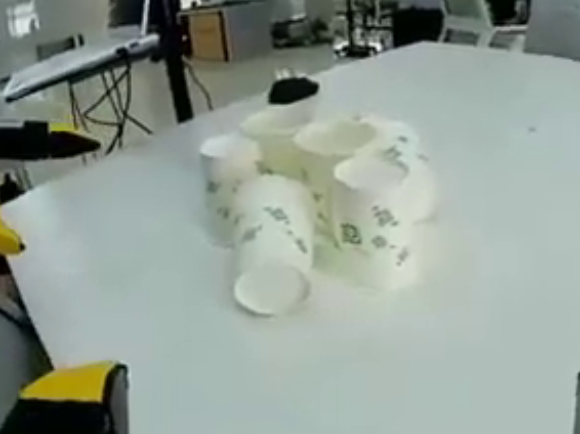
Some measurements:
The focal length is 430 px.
<question>Grasp planning: width of the white paper cup at [275, 207]?
A. 0.054 m
B. 0.026 m</question>
<answer>A</answer>
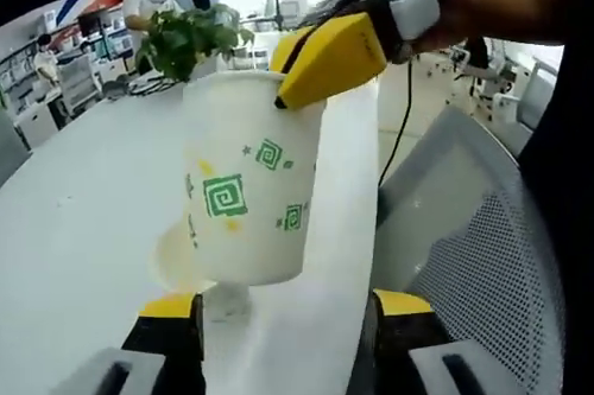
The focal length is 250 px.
<question>Grasp planning: width of the paper cup at [250, 151]?
A. 0.093 m
B. 0.057 m</question>
<answer>B</answer>
